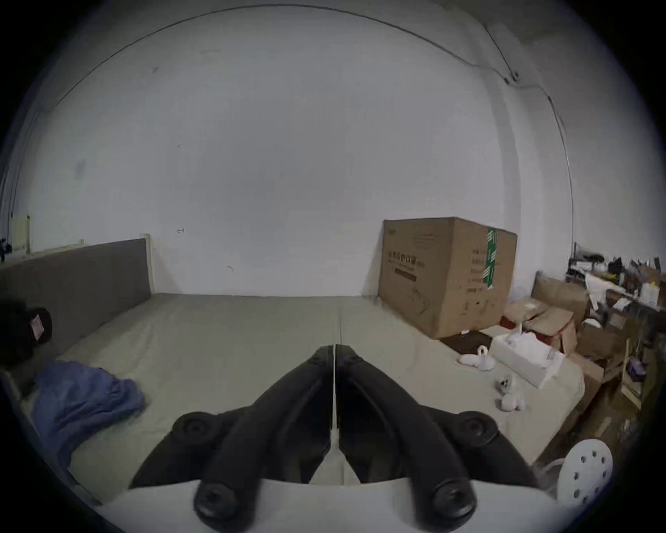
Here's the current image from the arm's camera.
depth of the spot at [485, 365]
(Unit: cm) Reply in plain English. Depth: 46.8 cm.
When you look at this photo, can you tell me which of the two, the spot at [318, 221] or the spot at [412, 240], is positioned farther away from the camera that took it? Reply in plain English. The spot at [318, 221] sits farther back.
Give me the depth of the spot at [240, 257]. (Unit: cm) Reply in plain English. About 105.1 cm.
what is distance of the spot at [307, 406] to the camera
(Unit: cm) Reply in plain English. Close to 6.4 cm.
